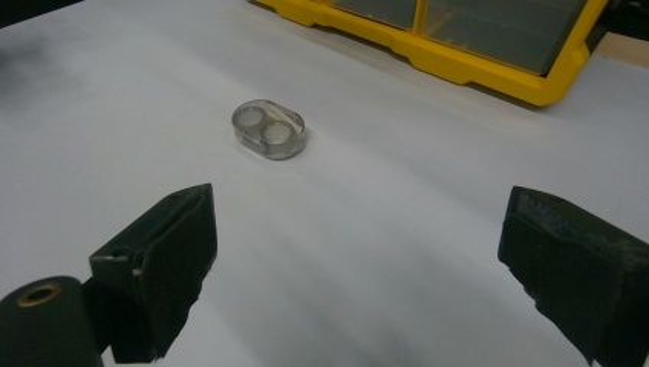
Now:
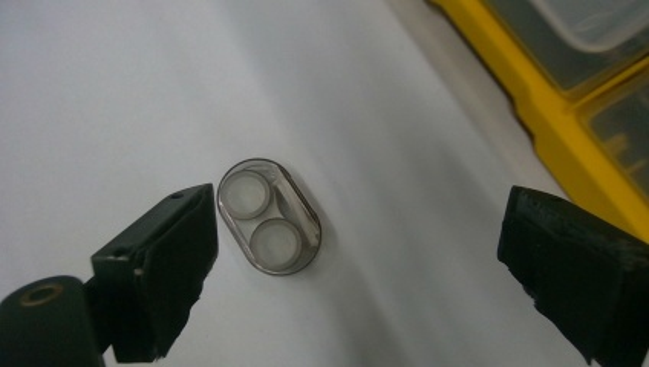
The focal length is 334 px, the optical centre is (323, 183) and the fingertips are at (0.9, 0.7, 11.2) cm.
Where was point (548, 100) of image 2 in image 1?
[403, 35]
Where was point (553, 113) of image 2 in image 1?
[409, 39]
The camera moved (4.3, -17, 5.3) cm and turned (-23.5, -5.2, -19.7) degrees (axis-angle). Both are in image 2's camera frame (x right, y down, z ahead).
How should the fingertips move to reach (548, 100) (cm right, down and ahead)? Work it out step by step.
Match in image 1: (403, 35)
Lens distortion: small
Corrected for the turn = (403, 35) rotated by (23.5, 5.2, 19.7) degrees = (559, -125)
Parallax in y = -125 - 100 = -225 px
Pixels from centre = -125 - 183 = -308 px
Depth = (focal length * move down - pixels from centre * move ahead) / parallax = (334 * (-17) - (-308) * 5.3) / (-225) = (-5678 - (-1632.4)) / (-225) = -4045.6 / (-225) = 18.0 cm
Right of the camera: about 12.3 cm
Down from the camera: about -4.5 cm
Offset = (right, down, depth) - fingertips = (12.3, -4.5, 18.0) - (0.9, 0.7, 11.2) = (11.4, -5.2, 6.8) cm
Between the fingers? no
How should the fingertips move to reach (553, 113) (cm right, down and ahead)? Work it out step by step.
Match in image 1: (409, 39)
Lens distortion: small
Corrected for the turn = (409, 39) rotated by (23.5, 5.2, 19.7) degrees = (564, -116)
Parallax in y = -116 - 113 = -229 px
Pixels from centre = -116 - 183 = -299 px
Depth = (focal length * move down - pixels from centre * move ahead) / parallax = (334 * (-17) - (-299) * 5.3) / (-229) = (-5678 - (-1584.7)) / (-229) = -4093.3 / (-229) = 17.9 cm
Right of the camera = (x - centre x) * depth / focal length = (553 - 323) * 17.9 / 334 = 12.3 cm
Down from the camera = (y - centre y) * depth / focal length = (113 - 183) * 17.9 / 334 = -3.8 cm
Offset = (right, down, depth) - fingertips = (12.3, -3.8, 17.9) - (0.9, 0.7, 11.2) = (11.4, -4.5, 6.7) cm
Between the fingers? no
